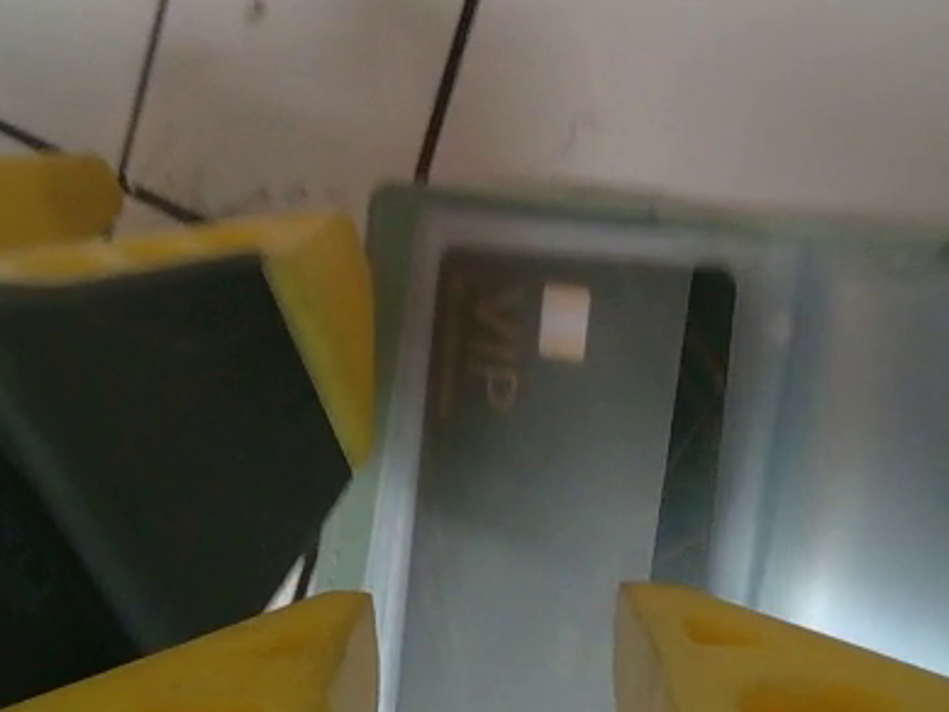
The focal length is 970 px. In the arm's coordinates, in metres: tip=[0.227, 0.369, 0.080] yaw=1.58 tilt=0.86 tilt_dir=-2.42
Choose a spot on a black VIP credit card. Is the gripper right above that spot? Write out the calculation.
Black VIP credit card: at (579, 369)
Going straight down, the gripper lands at: (754, 559)
Gap right in the picture ≈ -0.029 m
Gap up in the picture ≈ 0.030 m
Picture right, in the arm's axes = (cos(yaw), sin(yaw)) = (cos(1.58), sin(1.58)) = (-0.009, 1.000)
Picture up, in the arm's axes = (-sin(yaw), cos(yaw)) = (-1.000, -0.009)
Move = gap right × picture right + gap up × picture up = -0.029 × (-0.009, 1.000) + 0.030 × (-1.000, -0.009) = (-0.030, -0.029) m
Goal = tip + move = (0.227, 0.369) + (-0.030, -0.029) = (0.197, 0.340) m
Distance to move = √((-0.030)² + (-0.029)²) = 0.042 m
Lined up (within 0.02 m)? 0.042 ≥ 0.02, so no
